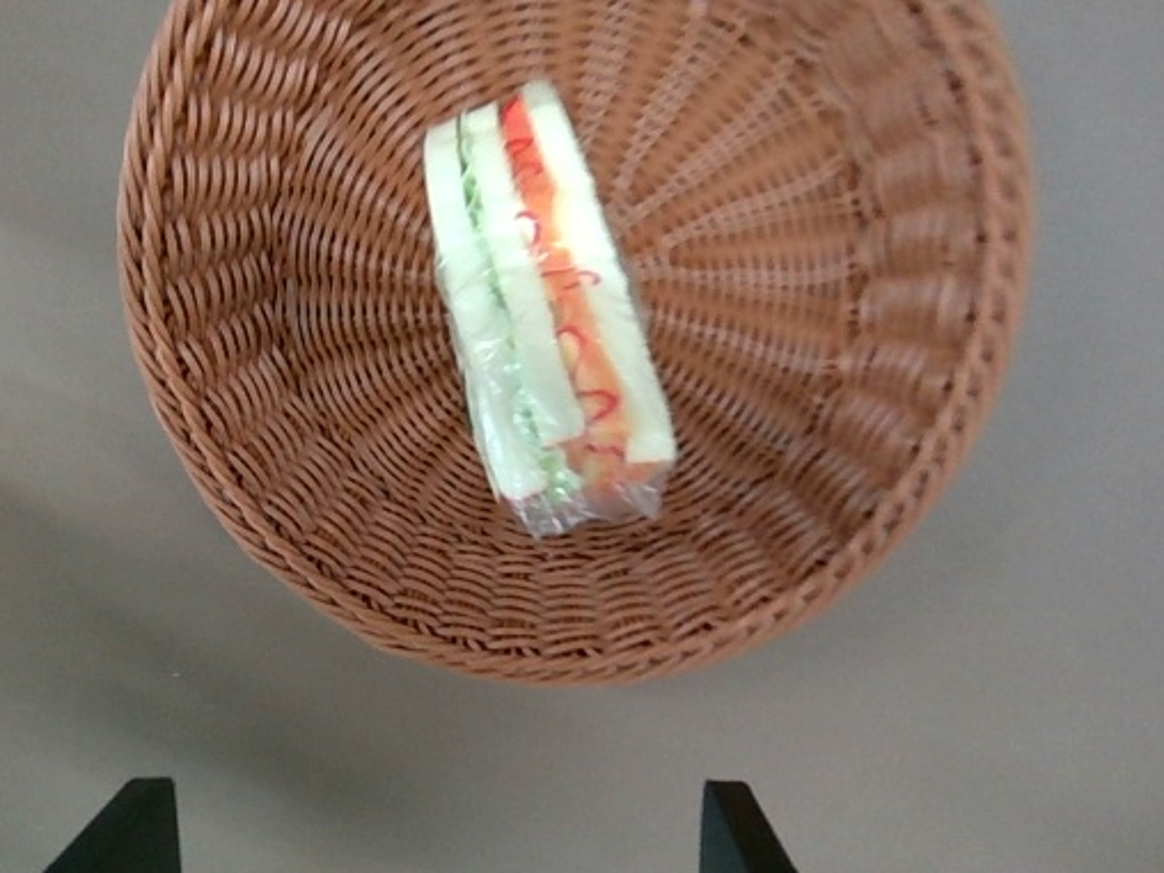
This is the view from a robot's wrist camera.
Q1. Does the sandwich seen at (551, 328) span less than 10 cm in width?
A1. yes

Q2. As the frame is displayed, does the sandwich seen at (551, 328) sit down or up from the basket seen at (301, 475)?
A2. up

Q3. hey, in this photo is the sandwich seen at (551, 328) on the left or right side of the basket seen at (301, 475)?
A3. right

